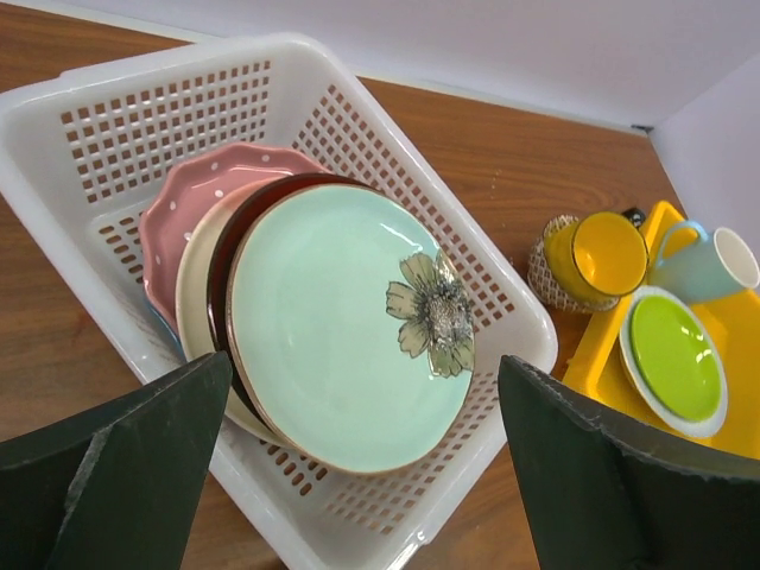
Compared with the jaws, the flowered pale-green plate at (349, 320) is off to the left.
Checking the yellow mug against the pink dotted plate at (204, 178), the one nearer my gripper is the pink dotted plate.
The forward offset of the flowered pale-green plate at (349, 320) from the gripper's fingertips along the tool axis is 12.1cm.
